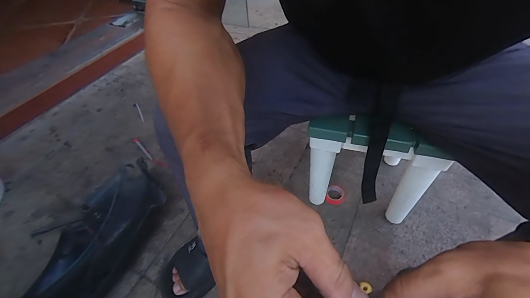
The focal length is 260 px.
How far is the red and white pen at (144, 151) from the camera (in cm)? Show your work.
Opposite edges: (134, 138), (152, 160)
Actual size across the line of sight ≈ 9.3 cm
Size in pixels = √((152 - 134)² + (160 - 138)²) = 28 px
Depth = focal length × actual size / size in pixels = 260 × 9.3 / 28 = 86.4 cm
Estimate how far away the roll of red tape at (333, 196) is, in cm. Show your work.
Opposite edges: (325, 195), (345, 195)
Actual size across the line of sight ≈ 5.4 cm
Size in pixels = 345 - 325 = 20 px
Depth = focal length × actual size / size in pixels = 260 × 5.4 / 20 = 70.2 cm
